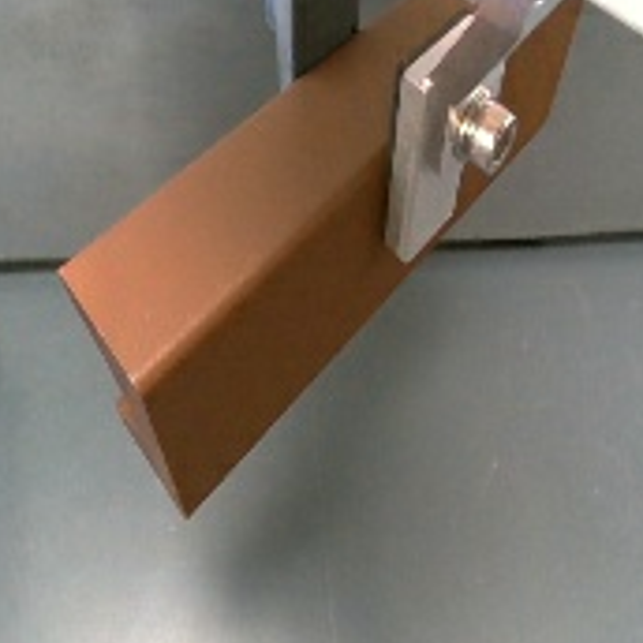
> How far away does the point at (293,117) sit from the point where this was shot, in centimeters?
Depth: 15 centimeters.
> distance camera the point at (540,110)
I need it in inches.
It's about 8 inches away.
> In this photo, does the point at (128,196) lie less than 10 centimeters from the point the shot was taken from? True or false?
false
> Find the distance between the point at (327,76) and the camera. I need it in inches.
Around 6 inches.
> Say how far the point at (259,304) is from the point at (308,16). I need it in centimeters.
The distance is about 6 centimeters.
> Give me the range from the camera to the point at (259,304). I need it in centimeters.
Roughly 13 centimeters.
